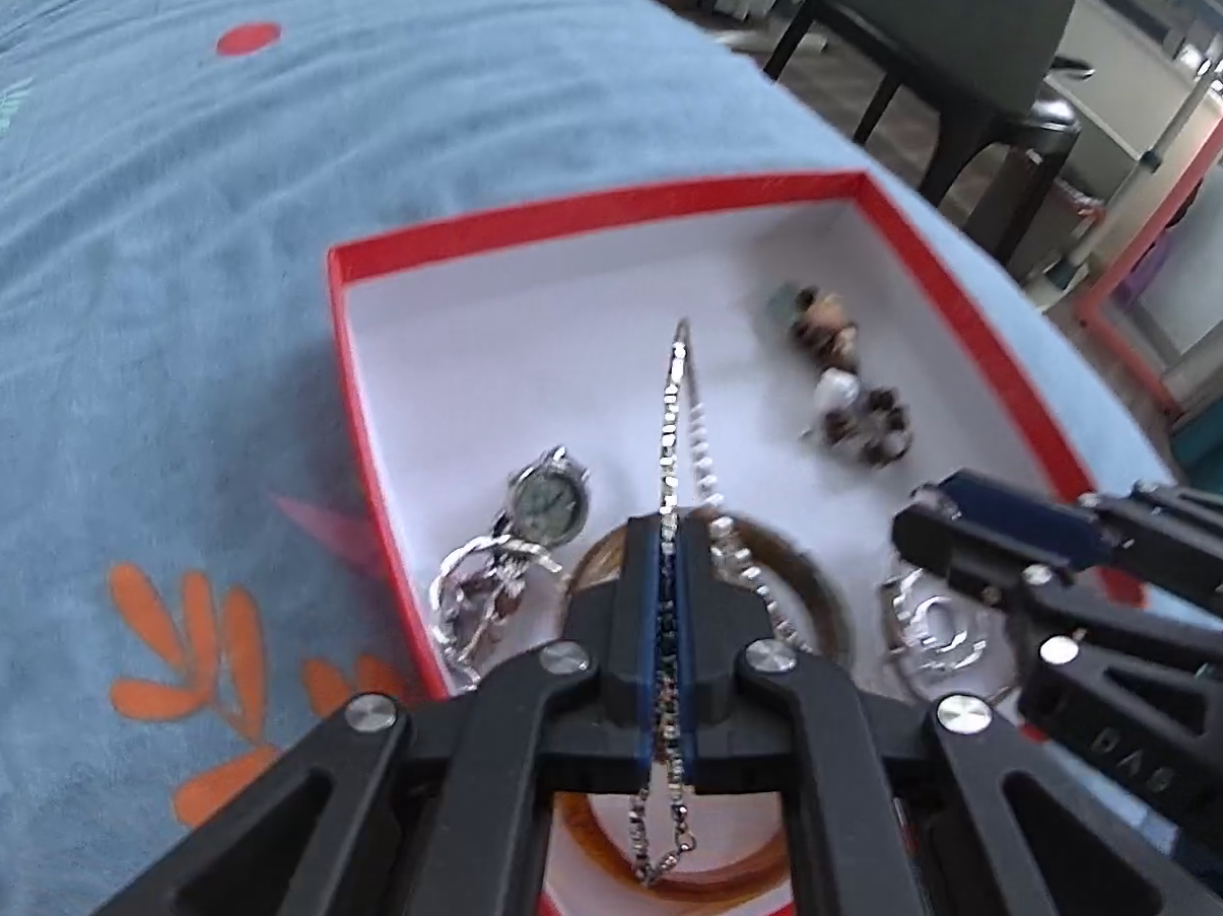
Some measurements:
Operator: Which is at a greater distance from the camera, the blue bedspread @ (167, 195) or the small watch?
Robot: The blue bedspread
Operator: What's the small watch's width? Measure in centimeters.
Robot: Approx. 2 cm
